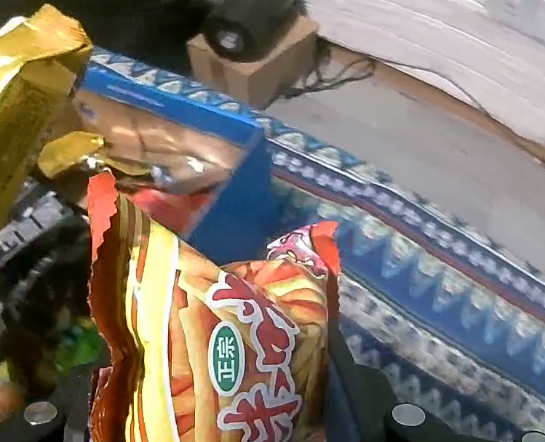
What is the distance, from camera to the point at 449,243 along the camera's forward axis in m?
0.323

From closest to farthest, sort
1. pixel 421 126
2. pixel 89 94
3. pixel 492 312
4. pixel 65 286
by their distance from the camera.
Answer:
pixel 65 286 → pixel 492 312 → pixel 89 94 → pixel 421 126

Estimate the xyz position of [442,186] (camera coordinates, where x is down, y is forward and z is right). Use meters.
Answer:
(-0.064, 0.806, 0.321)

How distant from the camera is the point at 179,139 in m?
0.325

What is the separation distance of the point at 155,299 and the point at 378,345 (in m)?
0.242

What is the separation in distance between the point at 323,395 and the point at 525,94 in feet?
2.753

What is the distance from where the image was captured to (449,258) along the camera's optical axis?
12.58 inches

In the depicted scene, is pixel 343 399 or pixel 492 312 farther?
pixel 492 312

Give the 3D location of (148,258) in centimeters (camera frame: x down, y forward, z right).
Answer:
(0.8, 9.1, -2.6)

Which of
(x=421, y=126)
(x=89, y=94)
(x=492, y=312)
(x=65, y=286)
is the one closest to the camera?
(x=65, y=286)

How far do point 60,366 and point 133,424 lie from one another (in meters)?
0.186

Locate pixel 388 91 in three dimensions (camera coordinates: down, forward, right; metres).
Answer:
(-0.274, 0.916, 0.252)

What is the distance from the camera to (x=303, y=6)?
910 mm

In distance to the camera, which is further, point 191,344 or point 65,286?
point 65,286

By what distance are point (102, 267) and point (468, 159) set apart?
862 mm

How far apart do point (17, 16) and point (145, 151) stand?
0.449 metres

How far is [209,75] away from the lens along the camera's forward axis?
87.8cm

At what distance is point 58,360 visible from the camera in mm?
231

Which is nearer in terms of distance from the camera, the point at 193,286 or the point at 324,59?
the point at 193,286

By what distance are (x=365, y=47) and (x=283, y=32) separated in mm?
186

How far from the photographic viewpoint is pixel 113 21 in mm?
688

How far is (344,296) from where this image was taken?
30.9cm

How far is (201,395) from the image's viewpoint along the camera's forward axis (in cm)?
8.3
